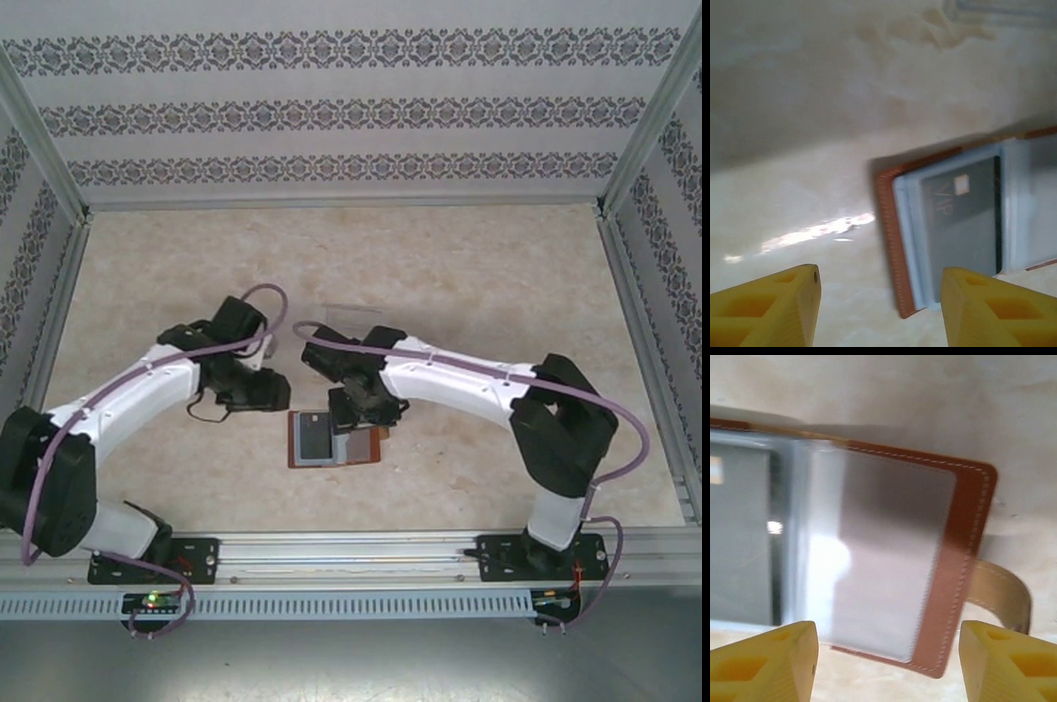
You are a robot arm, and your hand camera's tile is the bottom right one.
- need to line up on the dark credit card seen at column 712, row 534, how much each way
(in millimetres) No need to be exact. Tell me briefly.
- About 75 mm left and 12 mm up.
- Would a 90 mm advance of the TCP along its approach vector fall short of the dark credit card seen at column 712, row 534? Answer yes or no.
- No.
